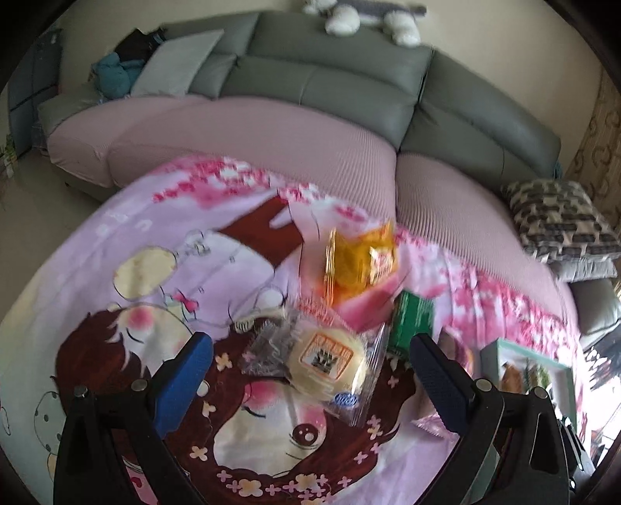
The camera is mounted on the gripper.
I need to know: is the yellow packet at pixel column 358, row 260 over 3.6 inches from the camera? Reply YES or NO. YES
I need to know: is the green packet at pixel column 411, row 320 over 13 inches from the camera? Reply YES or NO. NO
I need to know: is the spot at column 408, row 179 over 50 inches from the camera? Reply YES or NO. NO
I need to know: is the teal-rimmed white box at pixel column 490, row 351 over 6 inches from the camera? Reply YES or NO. YES
